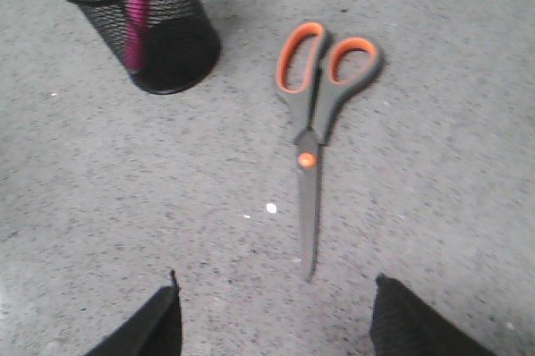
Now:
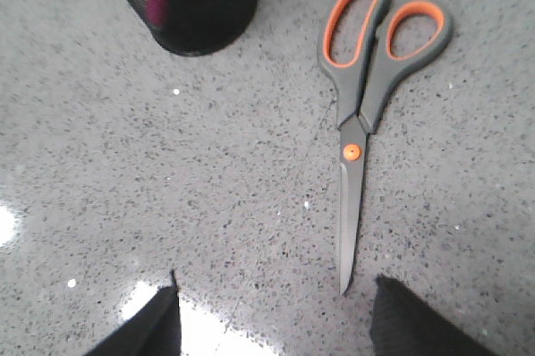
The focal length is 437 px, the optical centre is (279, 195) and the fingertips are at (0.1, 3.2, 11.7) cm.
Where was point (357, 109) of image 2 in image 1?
[308, 125]
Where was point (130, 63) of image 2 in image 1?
[111, 103]
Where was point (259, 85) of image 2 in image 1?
[224, 113]
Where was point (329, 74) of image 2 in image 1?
[284, 100]
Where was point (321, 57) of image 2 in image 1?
[276, 87]
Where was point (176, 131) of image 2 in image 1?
[153, 156]
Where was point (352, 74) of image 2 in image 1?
[302, 98]
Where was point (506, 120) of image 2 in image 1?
[434, 126]
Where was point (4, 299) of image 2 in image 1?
out of view
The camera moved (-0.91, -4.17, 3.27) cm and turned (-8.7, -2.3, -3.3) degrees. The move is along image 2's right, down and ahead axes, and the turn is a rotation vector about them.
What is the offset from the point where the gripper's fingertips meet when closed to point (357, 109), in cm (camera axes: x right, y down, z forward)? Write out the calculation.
Same point in image 1: (308, 125)
Lens distortion: small
Corrected for the turn = (308, 125) rotated by (8.7, 2.3, 3.3) degrees = (333, 57)
Shift in y = 57 - 109 = -52 px
Pixels from centre = 57 - 195 = -138 px
Depth = (focal length * move down - pixels from centre * move ahead) / shift = (437 * (-4.17) - (-138) * 3.27) / (-52) = (-1822.29 - (-451.26)) / (-52) = -1371.03 / (-52) = 26.4 cm
Right of the camera = (x - centre x) * depth / focal length = (357 - 279) * 26.4 / 437 = 4.7 cm
Down from the camera = (y - centre y) * depth / focal length = (109 - 195) * 26.4 / 437 = -5.2 cm
Offset = (right, down, depth) - fingertips = (4.7, -5.2, 26.4) - (0.1, 3.2, 11.7) = (4.6, -8.4, 14.7) cm
Between the fingers? no
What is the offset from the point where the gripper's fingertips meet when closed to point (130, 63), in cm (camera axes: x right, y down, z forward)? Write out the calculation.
Same point in image 1: (111, 103)
Lens distortion: small
Corrected for the turn = (111, 103) rotated by (8.7, 2.3, 3.3) degrees = (131, 23)
Shift in y = 23 - 63 = -40 px
Pixels from centre = 23 - 195 = -172 px
Depth = (focal length * move down - pixels from centre * move ahead) / shift = (437 * (-4.17) - (-172) * 3.27) / (-40) = (-1822.29 - (-562.44)) / (-40) = -1259.85 / (-40) = 31.5 cm
Right of the camera = (x - centre x) * depth / focal length = (130 - 279) * 31.5 / 437 = -10.7 cm
Down from the camera = (y - centre y) * depth / focal length = (63 - 195) * 31.5 / 437 = -9.5 cm
Offset = (right, down, depth) - fingertips = (-10.7, -9.5, 31.5) - (0.1, 3.2, 11.7) = (-10.8, -12.7, 19.8) cm
Between the fingers? no
